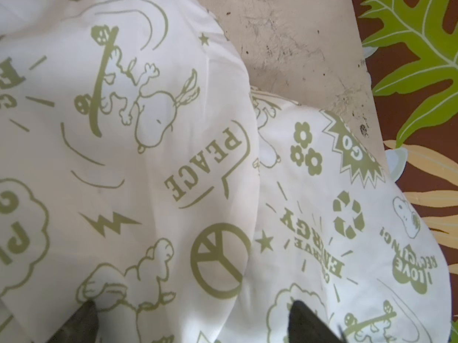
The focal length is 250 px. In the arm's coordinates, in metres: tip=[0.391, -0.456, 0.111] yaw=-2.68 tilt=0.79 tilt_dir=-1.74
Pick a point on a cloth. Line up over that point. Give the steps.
Cloth: pixel (100, 172)
Spot straight below the gripper: (180, 307)
Gap right in the image ≈ -0.031 m
Gap up in the image ≈ 0.054 m
Image right, in the arm's axes = (cos(yaw), sin(yaw)) = (cos(-2.68), sin(-2.68)) = (-0.895, -0.445)
Image up, in the arm's axes = (-sin(yaw), cos(yaw)) = (0.445, -0.895)
Move = gap right × image right + gap up × image up = -0.031 × (-0.895, -0.445) + 0.054 × (0.445, -0.895) = (0.052, -0.035) m
New position = tip + move = (0.391, -0.456) + (0.052, -0.035) = (0.443, -0.491) m
Distance to move = √(0.052² + (-0.035)²) = 0.063 m
Already lined up (within 0.02 m)? 0.063 ≥ 0.02, so no
